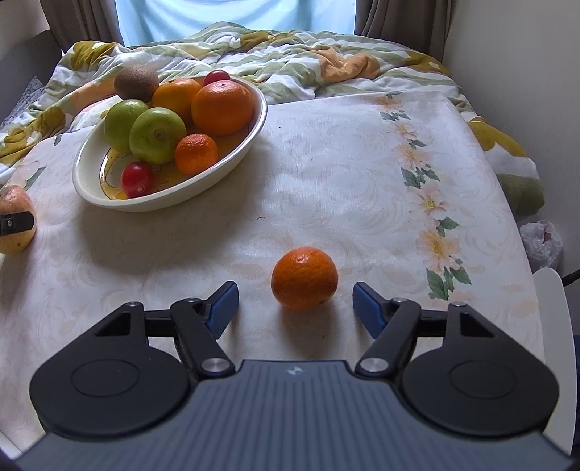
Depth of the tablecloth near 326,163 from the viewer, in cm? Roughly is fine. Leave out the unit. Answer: 23
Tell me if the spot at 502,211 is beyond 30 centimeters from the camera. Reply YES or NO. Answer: NO
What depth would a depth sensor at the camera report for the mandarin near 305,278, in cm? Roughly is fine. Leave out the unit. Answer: 14
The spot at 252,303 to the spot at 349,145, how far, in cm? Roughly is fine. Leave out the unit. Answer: 16
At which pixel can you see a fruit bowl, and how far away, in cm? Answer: 232,165, 20 centimeters
